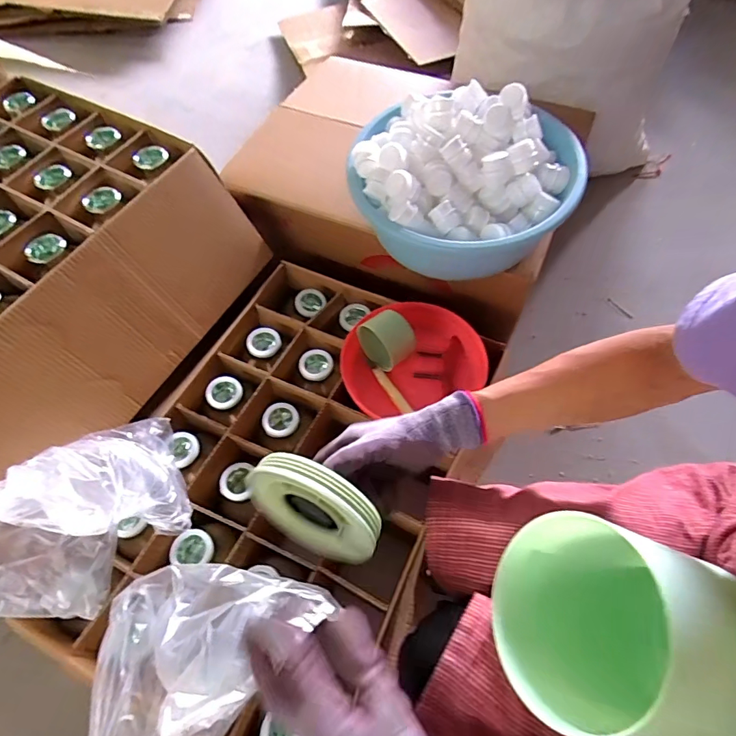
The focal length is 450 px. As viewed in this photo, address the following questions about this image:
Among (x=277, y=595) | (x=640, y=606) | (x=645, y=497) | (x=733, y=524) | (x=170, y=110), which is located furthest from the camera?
(x=170, y=110)

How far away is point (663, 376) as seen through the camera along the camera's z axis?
389 millimetres

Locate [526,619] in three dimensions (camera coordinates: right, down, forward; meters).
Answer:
(0.108, 0.171, 0.306)

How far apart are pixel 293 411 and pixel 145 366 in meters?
0.253

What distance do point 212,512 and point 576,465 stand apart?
687 mm

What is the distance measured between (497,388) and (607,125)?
128.6 centimetres

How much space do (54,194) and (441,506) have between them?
0.795m

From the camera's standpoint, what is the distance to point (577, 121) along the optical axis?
1269 millimetres

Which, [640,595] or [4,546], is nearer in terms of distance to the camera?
[640,595]

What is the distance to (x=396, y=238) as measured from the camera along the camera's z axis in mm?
690

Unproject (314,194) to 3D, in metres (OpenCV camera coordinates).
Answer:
(-0.119, -0.387, 1.001)

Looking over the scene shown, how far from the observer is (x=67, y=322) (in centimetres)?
64.9

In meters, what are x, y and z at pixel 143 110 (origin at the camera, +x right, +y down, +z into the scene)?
(-0.787, -0.900, 1.576)

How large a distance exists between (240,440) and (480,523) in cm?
43.3

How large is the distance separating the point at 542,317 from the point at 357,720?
0.982 metres

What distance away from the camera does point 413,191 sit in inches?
27.43

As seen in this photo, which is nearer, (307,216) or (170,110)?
(307,216)

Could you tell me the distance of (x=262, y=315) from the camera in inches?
33.84

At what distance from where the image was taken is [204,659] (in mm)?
466

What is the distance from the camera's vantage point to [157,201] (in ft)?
2.404

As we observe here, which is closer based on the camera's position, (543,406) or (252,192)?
(543,406)

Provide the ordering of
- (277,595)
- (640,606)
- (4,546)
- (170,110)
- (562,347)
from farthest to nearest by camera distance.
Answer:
(170,110), (562,347), (4,546), (277,595), (640,606)

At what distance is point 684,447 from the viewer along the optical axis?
2.813 feet
